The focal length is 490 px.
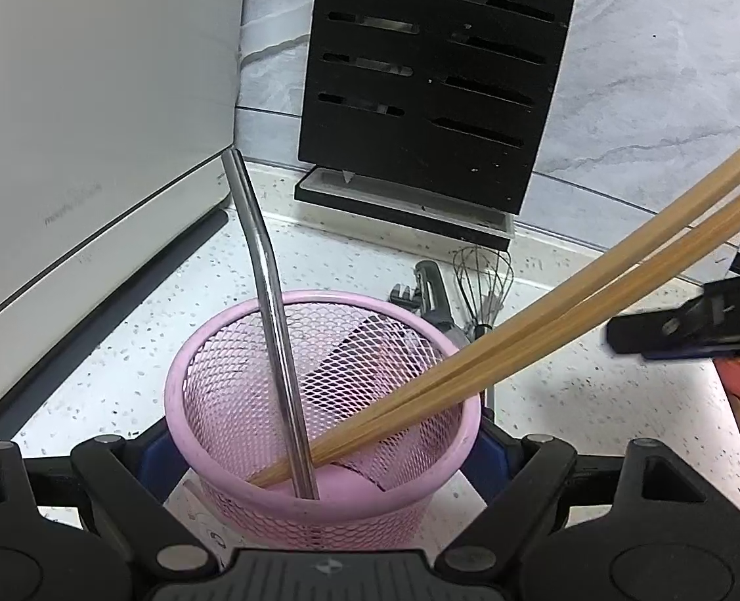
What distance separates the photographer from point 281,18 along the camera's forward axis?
0.323 m

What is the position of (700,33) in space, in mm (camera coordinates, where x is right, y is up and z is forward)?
(248, 193, 257)

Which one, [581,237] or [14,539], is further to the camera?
[581,237]

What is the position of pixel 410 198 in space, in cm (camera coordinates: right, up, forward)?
(3.0, 7.4, 34.9)

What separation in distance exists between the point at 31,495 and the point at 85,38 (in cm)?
20.7

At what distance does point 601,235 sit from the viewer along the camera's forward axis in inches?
14.48

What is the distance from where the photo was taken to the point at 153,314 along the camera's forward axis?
0.288m

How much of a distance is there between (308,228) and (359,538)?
1.074ft

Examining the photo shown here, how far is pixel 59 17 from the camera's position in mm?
154

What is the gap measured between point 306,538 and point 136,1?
0.256 meters

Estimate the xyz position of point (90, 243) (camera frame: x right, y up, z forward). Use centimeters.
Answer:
(-15.2, 3.2, 23.5)

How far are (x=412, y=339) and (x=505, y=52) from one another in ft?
0.688

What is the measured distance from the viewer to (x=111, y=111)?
0.711 ft

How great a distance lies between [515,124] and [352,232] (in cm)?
16.6

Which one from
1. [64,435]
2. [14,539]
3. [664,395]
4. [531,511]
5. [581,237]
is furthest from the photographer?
[581,237]

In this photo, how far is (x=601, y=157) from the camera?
334 millimetres

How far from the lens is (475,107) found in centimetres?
28.8

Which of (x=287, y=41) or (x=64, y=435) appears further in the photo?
(x=287, y=41)

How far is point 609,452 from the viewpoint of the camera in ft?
0.834

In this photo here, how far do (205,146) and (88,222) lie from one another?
12.9cm

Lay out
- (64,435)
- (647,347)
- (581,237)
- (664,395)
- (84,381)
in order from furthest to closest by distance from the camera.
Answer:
1. (581,237)
2. (664,395)
3. (84,381)
4. (64,435)
5. (647,347)

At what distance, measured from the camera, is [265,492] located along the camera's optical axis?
98 millimetres

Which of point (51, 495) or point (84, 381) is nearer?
point (51, 495)
